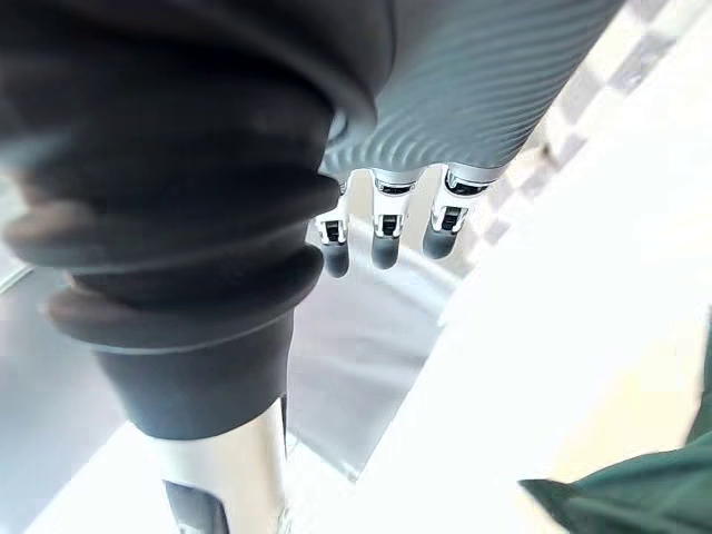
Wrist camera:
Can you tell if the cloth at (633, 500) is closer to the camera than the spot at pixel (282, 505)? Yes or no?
no
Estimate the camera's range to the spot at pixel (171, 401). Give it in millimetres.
64 millimetres
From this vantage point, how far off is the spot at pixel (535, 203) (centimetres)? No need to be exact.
95 centimetres
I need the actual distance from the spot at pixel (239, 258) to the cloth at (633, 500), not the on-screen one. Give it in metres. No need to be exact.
0.24 metres
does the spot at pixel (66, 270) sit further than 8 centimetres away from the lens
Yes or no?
no
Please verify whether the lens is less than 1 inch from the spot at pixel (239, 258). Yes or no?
no
